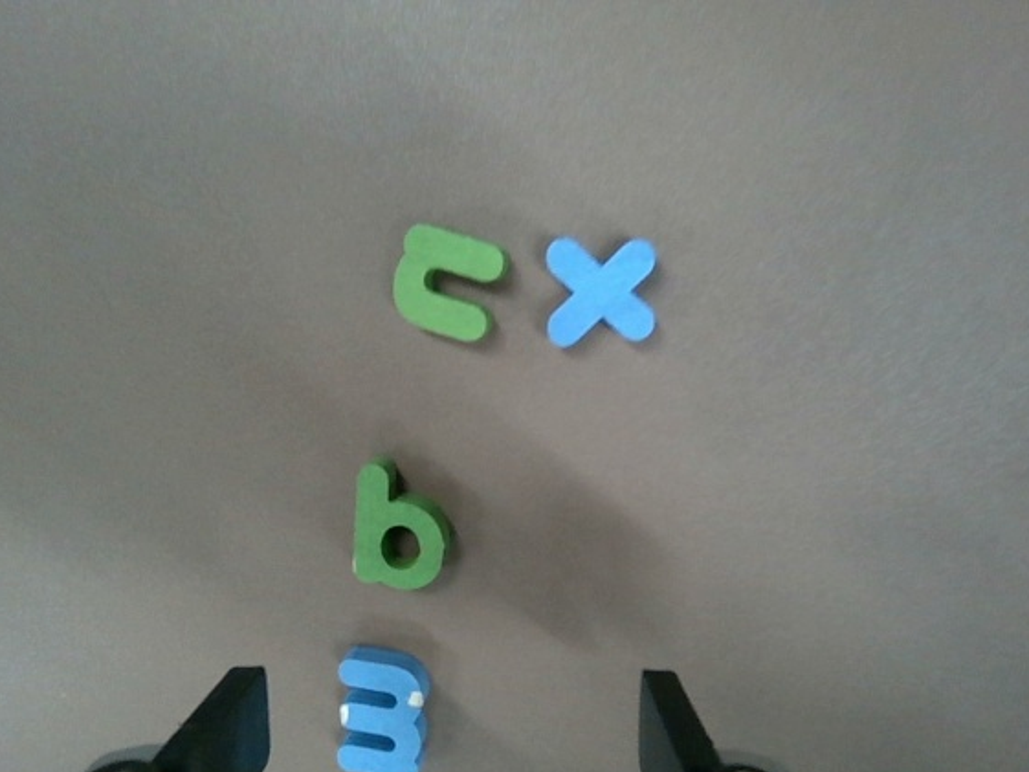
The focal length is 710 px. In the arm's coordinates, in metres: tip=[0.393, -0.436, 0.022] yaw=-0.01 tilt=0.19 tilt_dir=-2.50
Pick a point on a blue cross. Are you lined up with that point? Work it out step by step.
Blue cross: at (598, 285)
Where the gripper would land: (477, 652)
Error right in the image ~ 0.032 m
Error up in the image ~ 0.097 m
Image right, in the arm's axes = (cos(yaw), sin(yaw)) = (cos(-0.01), sin(-0.01)) = (1.000, -0.010)
Image up, in the arm's axes = (-sin(yaw), cos(yaw)) = (0.010, 1.000)
Move = error right * image right + error up * image up = 0.032 * (1.000, -0.010) + 0.097 * (0.010, 1.000) = (0.033, 0.097) m
Goal = tip + move = (0.393, -0.436) + (0.033, 0.097) = (0.426, -0.339) m
Length of the move = sqrt(0.033**2 + 0.097**2) = 0.102 m
Lined up (within 0.02 m)? 0.102 >= 0.02, so no
